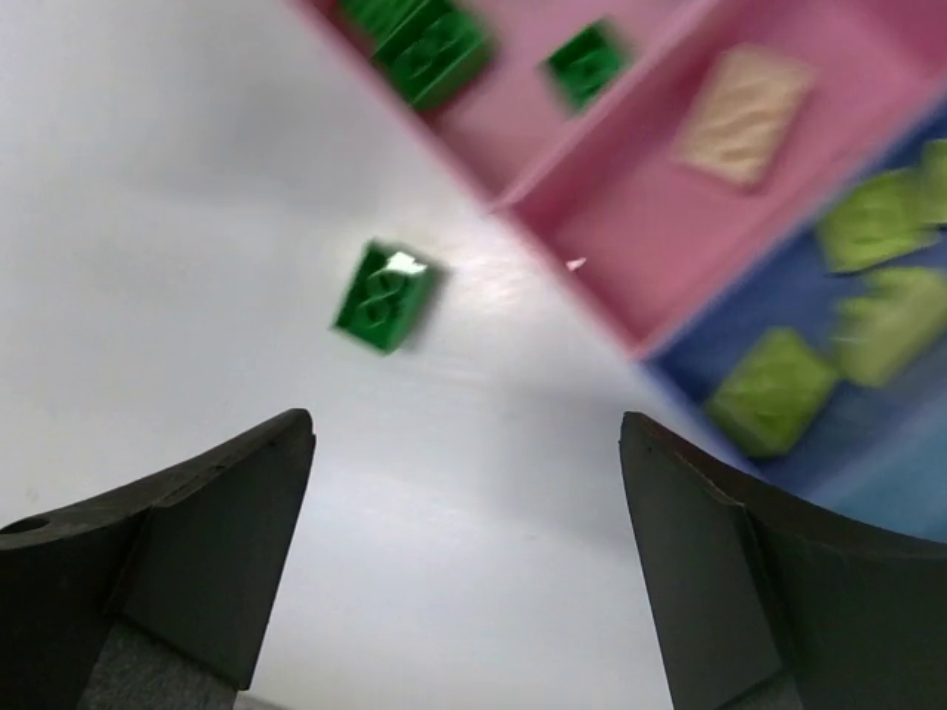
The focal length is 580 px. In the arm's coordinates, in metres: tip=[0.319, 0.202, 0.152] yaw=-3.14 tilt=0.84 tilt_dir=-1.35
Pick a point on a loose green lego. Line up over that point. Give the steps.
Loose green lego: at (385, 296)
Going straight down, the gripper lands at: (542, 374)
Gap right in the image: about -0.071 m
Gap up in the image: about 0.037 m
Image right, in the arm's axes = (cos(yaw), sin(yaw)) = (cos(-3.14), sin(-3.14)) = (-1.000, -0.002)
Image up, in the arm's axes = (-sin(yaw), cos(yaw)) = (0.002, -1.000)
Move = gap right * image right + gap up * image up = -0.071 * (-1.000, -0.002) + 0.037 * (0.002, -1.000) = (0.071, -0.037) m
New position = tip + move = (0.319, 0.202) + (0.071, -0.037) = (0.390, 0.165) m
Length of the move = sqrt(0.071^2 + (-0.037)^2) = 0.080 m
Lined up to begin with (within 0.02 m)? 0.080 >= 0.02, so no
